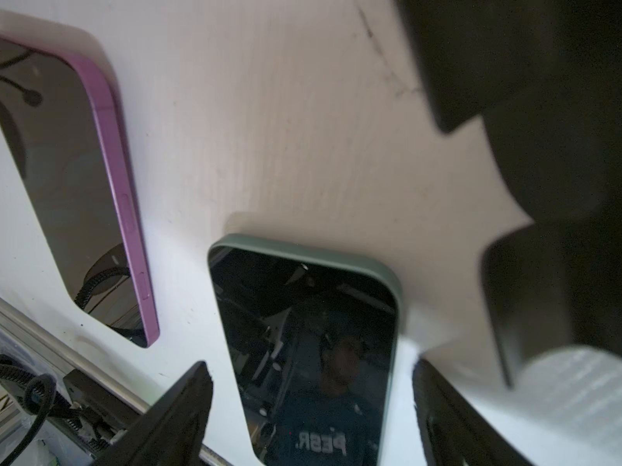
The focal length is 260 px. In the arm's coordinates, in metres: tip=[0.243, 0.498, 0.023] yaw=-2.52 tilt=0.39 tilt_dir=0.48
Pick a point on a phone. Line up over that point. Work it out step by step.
Phone: at (48, 91)
Going straight down, the gripper lands at: (316, 359)
Error right in the image ≈ -0.108 m
Error up in the image ≈ 0.087 m
Image right, in the arm's axes = (cos(yaw), sin(yaw)) = (cos(-2.52), sin(-2.52)) = (-0.813, -0.582)
Image up, in the arm's axes = (-sin(yaw), cos(yaw)) = (0.582, -0.813)
Move = error right × image right + error up × image up = -0.108 × (-0.813, -0.582) + 0.087 × (0.582, -0.813) = (0.138, -0.008) m
New position = tip + move = (0.243, 0.498) + (0.138, -0.008) = (0.381, 0.490) m
Length of the move = √(0.138² + (-0.008)²) = 0.138 m
Lined up already (within 0.02 m)? 0.138 ≥ 0.02, so no
